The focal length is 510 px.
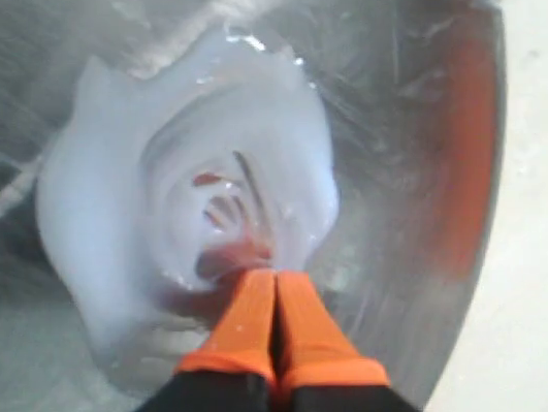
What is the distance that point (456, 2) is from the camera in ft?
0.335

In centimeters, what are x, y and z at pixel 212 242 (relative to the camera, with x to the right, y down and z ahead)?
(-1.3, 0.7, 10.4)

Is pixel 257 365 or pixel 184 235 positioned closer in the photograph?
pixel 257 365

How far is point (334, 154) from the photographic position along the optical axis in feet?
0.356

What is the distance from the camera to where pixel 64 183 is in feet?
0.281

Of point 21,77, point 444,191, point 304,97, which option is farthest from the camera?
point 444,191

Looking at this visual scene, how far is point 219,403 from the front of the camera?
69mm

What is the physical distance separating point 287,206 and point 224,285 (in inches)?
0.84

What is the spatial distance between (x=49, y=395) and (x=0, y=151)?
0.169 ft

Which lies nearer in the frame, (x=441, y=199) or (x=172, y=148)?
(x=172, y=148)

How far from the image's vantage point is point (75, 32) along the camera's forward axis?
0.078 m

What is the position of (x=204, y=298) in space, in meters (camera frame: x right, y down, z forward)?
(-0.014, 0.019, 0.107)

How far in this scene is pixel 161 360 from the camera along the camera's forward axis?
0.351 feet

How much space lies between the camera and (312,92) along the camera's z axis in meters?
0.100

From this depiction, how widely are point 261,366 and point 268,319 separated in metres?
0.014

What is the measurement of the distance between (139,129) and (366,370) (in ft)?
0.178

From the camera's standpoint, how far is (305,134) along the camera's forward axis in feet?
0.337
